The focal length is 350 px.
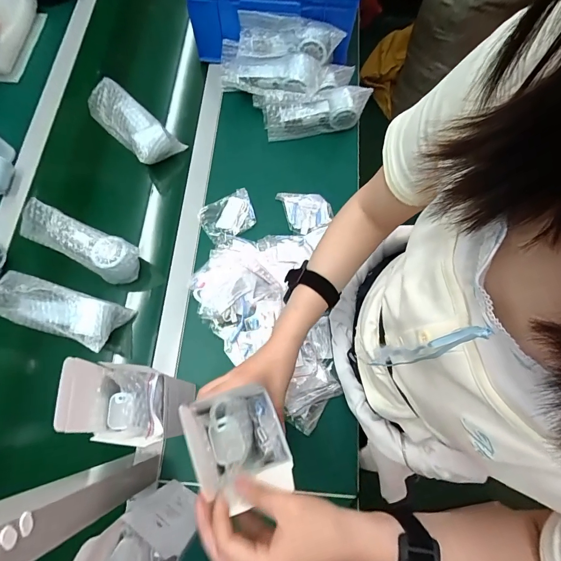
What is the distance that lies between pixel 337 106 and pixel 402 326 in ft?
1.732

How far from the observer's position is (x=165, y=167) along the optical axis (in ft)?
2.392

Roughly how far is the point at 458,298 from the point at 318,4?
0.649 metres

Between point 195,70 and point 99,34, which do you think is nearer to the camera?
point 195,70

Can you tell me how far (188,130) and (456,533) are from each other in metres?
1.039

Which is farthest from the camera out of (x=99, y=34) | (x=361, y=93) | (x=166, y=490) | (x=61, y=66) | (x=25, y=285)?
(x=99, y=34)

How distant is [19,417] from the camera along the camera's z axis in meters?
0.723

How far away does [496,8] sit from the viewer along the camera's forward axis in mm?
1217

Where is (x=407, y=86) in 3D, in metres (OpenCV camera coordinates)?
(0.562, -0.855, 1.544)

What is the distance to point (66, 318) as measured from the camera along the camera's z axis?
55.2 centimetres

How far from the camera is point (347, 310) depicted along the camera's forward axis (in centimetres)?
55.9

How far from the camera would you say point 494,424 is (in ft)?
0.756

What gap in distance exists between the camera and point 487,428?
23.7 centimetres

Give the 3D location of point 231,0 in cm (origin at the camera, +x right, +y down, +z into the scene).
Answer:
(-9.0, -51.5, 64.3)

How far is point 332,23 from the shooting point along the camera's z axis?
646 mm

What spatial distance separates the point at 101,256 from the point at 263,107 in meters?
0.436

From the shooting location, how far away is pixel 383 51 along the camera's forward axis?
1655mm

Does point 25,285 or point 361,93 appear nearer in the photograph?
point 25,285

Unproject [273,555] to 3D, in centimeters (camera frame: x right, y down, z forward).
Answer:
(-0.5, 19.7, 25.1)

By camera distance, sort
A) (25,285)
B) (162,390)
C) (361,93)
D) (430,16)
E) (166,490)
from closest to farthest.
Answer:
(162,390)
(166,490)
(25,285)
(361,93)
(430,16)

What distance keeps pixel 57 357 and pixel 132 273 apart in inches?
14.47

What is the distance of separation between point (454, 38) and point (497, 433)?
1.521 meters

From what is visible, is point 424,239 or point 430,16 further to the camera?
point 430,16
